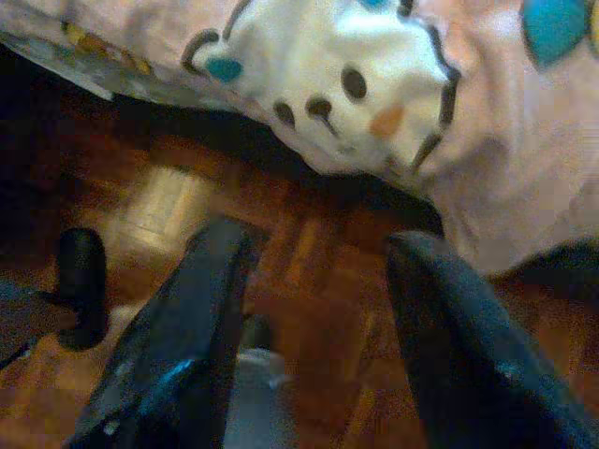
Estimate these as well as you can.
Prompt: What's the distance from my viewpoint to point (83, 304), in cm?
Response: The camera sees point (83, 304) at a depth of 59.3 cm.

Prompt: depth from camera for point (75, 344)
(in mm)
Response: Point (75, 344) has a depth from the camera of 609 mm.

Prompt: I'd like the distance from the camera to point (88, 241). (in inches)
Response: The distance between the lens and point (88, 241) is 24.9 in.

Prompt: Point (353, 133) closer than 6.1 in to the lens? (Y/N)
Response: N

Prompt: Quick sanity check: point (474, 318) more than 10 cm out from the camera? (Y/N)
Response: N

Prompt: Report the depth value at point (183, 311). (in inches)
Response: Looking through the camera, point (183, 311) is about 2.4 in away.

